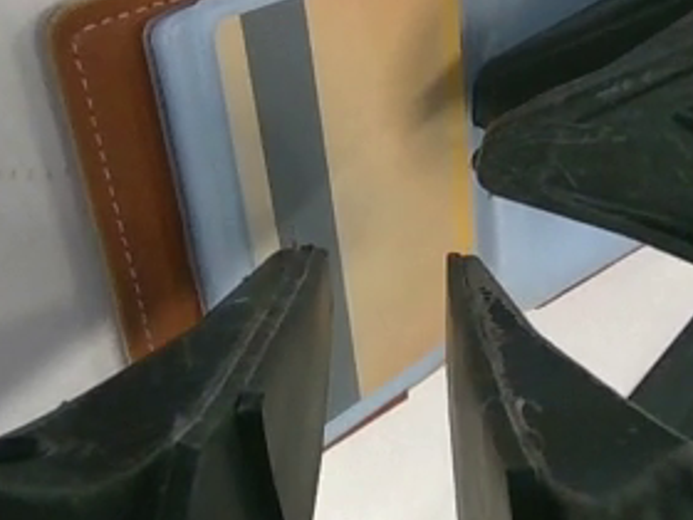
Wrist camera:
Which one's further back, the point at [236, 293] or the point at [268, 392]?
the point at [236, 293]

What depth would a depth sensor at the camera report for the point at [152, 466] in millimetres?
70 mm

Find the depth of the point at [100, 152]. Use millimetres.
148 mm

